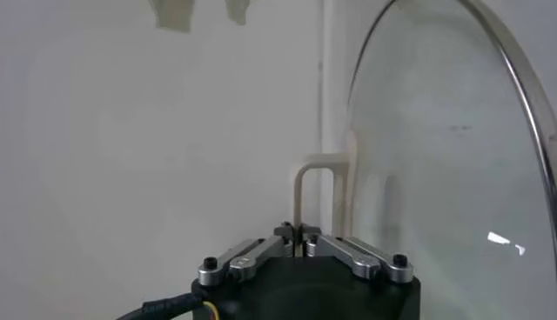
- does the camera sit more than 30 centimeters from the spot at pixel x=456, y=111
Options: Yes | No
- No
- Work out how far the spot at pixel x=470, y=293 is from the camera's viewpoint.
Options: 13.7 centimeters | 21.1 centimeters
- 13.7 centimeters
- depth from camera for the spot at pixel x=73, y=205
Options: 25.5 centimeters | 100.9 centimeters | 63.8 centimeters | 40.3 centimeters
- 63.8 centimeters
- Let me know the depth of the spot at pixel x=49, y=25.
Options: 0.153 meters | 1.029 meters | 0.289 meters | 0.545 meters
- 0.545 meters
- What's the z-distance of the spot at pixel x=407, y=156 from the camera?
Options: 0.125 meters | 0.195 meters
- 0.195 meters
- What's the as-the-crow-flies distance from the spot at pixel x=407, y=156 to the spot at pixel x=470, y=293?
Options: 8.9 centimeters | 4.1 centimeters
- 8.9 centimeters
